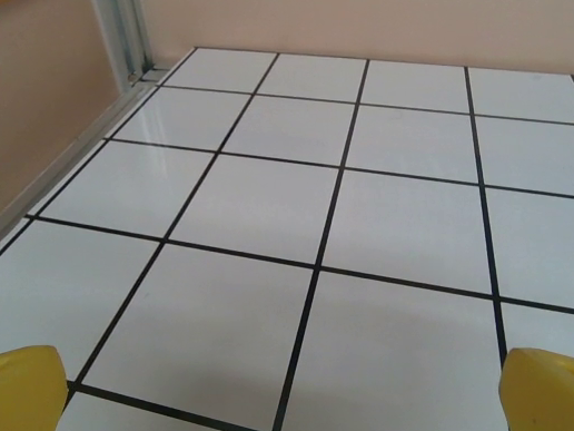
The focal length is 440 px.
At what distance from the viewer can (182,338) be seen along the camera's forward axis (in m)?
0.229

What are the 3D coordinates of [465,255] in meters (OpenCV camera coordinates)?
(0.107, 0.024, 0.267)

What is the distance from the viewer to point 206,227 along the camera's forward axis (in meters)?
0.290

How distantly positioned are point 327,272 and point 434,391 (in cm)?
8.5

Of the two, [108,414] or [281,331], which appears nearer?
[108,414]

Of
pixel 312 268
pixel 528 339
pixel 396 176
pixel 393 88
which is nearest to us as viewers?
pixel 528 339

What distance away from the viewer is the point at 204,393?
206mm

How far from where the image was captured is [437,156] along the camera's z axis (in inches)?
13.45

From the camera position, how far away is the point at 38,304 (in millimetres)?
245

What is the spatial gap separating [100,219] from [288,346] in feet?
0.528

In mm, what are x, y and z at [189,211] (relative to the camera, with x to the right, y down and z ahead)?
(-67, -3, 301)

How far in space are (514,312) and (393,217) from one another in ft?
0.298

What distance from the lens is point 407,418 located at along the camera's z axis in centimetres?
19.7

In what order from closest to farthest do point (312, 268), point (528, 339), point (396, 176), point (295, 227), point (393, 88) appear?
point (528, 339) → point (312, 268) → point (295, 227) → point (396, 176) → point (393, 88)

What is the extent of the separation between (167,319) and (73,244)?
0.302 feet

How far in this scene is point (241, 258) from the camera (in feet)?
0.880

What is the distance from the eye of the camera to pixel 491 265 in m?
0.260

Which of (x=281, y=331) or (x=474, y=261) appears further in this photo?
(x=474, y=261)

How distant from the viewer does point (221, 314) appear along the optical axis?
239 millimetres

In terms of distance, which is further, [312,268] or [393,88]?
[393,88]

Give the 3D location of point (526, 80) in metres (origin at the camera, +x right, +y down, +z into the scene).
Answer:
(0.233, -0.131, 0.428)

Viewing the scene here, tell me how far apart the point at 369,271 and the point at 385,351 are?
0.170ft

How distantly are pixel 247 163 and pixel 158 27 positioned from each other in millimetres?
274
